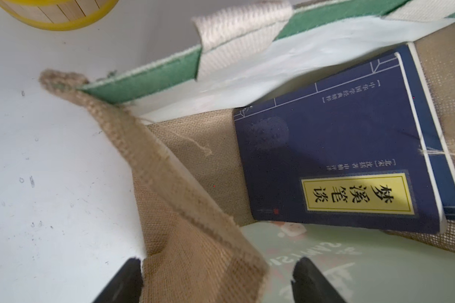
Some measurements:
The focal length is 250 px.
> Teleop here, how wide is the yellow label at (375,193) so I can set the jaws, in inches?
1.2
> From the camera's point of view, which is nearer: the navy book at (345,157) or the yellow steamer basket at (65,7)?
navy book
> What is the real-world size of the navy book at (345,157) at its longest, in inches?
7.7
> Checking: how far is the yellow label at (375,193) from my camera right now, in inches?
8.2
